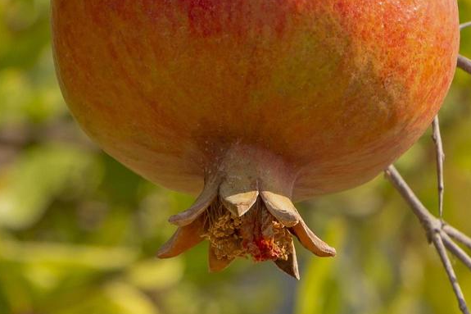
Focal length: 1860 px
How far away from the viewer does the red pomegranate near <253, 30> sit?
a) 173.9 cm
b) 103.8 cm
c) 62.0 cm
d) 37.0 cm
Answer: d
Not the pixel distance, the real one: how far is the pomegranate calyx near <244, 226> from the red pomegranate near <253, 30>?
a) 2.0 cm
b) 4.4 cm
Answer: b
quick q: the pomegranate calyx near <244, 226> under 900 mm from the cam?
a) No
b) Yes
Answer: b
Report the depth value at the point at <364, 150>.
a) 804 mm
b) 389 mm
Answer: b
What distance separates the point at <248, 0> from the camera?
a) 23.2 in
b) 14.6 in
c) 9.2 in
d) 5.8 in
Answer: b
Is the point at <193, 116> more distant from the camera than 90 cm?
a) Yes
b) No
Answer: b
